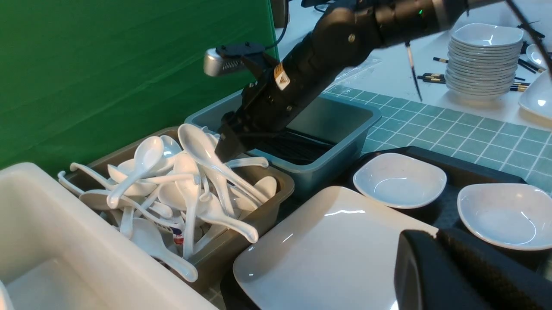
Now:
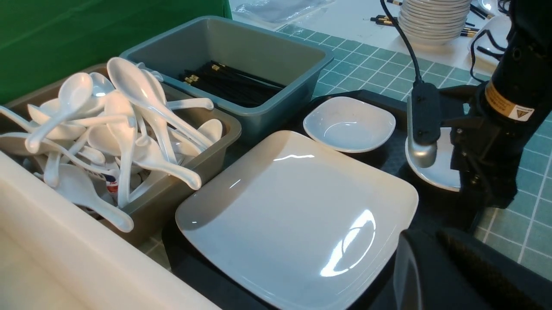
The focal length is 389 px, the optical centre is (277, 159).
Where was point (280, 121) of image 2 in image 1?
[330, 177]
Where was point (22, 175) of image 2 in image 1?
[105, 227]
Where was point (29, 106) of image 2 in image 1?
[109, 166]
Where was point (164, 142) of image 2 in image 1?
[223, 198]
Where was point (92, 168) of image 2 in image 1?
[162, 222]
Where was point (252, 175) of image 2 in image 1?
[304, 230]
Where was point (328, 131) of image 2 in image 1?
[378, 187]
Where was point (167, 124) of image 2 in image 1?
[227, 181]
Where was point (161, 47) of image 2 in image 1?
[221, 110]
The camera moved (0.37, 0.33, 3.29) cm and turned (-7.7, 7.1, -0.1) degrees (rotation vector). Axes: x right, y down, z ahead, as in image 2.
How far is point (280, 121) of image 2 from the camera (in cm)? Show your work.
In image 1: (330, 177)
Lens distortion: small
Without the rotation = (330, 177) rotated by (7.7, -7.1, 0.1) degrees = (281, 125)
Shift in y = 125 − 121 = 4 px, too small to triangulate
Depth ≈ 61.7 cm
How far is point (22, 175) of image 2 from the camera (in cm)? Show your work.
In image 1: (105, 227)
Lens distortion: small
Without the rotation = (105, 227) rotated by (7.7, -7.1, 0.1) degrees = (47, 176)
Shift in x = 47 − 22 = 25 px
Pixels from centre = 47 − 277 = -230 px
Depth = (focal length × move right − pixels from centre × move ahead) ÷ shift = (389 × 0.37 − (-230) × 3.29) ÷ 25 = (143.93 − (-756.7)) ÷ 25 = 900.63 ÷ 25 = 36.0 cm
